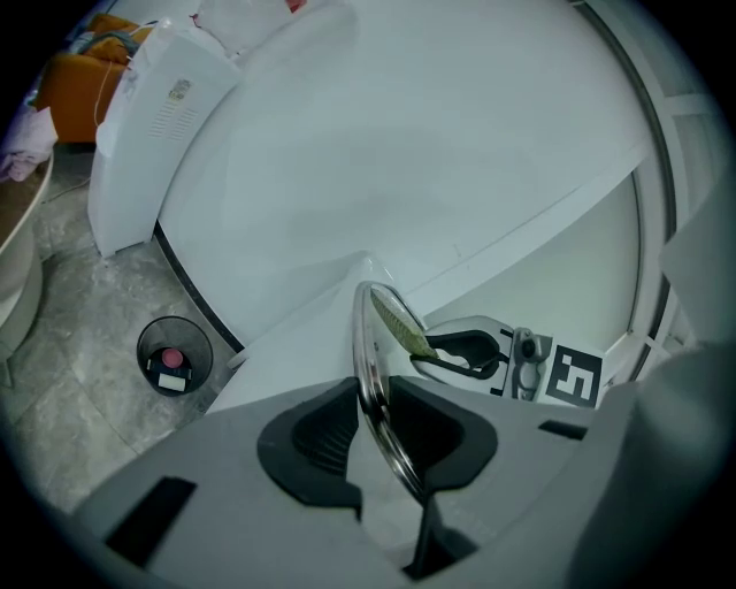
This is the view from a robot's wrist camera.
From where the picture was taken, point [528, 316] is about 26.9 in away.
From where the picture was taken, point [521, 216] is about 15.2 in away.
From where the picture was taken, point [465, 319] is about 7.6 in away.
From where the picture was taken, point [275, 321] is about 23.5 in away.
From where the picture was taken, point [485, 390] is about 5.7 in away.
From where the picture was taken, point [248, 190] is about 16.7 in away.
